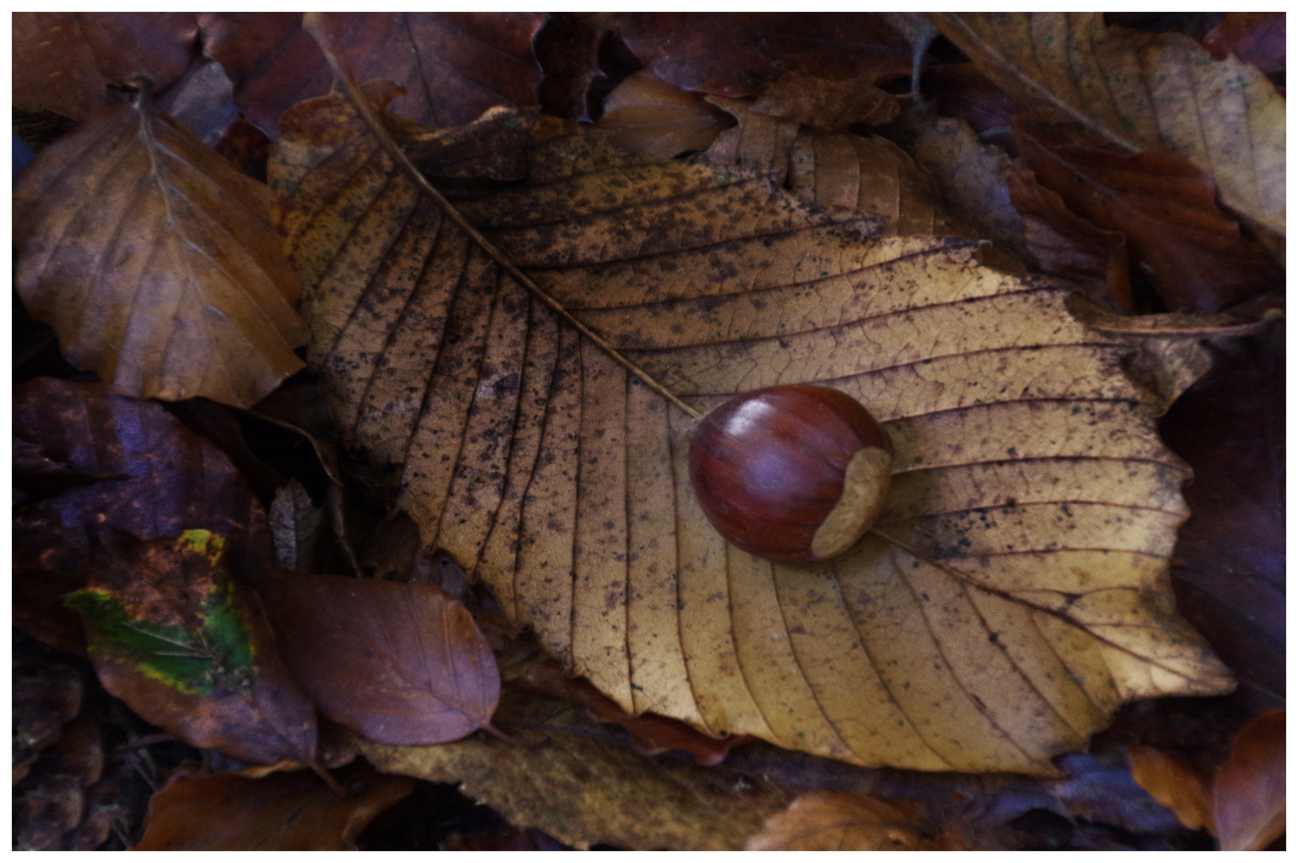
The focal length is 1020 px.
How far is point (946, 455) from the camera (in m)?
0.148
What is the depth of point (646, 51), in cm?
17.0
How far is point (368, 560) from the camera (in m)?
0.155
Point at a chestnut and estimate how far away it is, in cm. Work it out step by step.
Location: (790, 470)
Edges: (690, 465), (889, 478)
Size in pixels = √((889 - 690)² + (478 - 465)²) = 199 px
Real size ≈ 2.8 cm
Depth = focal length · real size / size in pixels = 1020 · 2.8 / 199 = 14.4 cm
